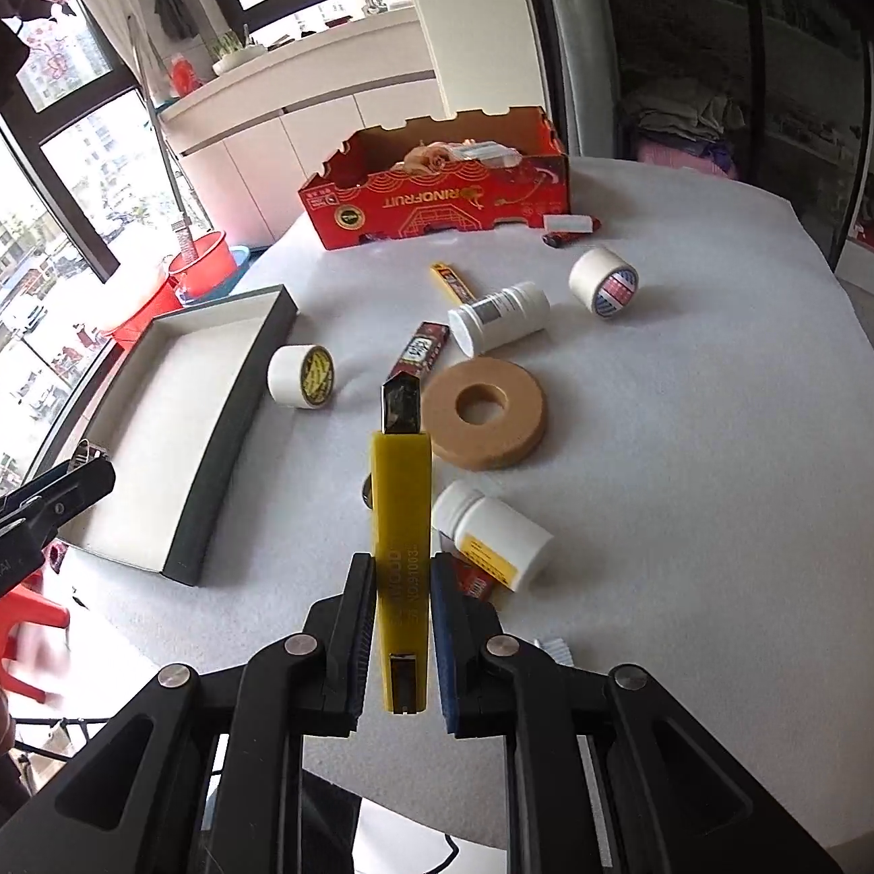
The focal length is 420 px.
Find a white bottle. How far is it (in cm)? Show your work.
Location: (494, 538)
Opposite edges: (470, 561), (507, 506)
Size in pixels = √((507 - 470)² + (561 - 506)²) = 66 px
Real size ≈ 3.4 cm
Distance from the camera = focal length · real size / size in pixels = 420 · 3.4 / 66 = 21.6 cm
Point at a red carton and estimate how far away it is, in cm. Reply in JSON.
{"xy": [363, 200], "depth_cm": 38.8}
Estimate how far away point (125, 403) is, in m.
0.399
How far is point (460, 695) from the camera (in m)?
0.066
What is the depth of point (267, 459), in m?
0.308
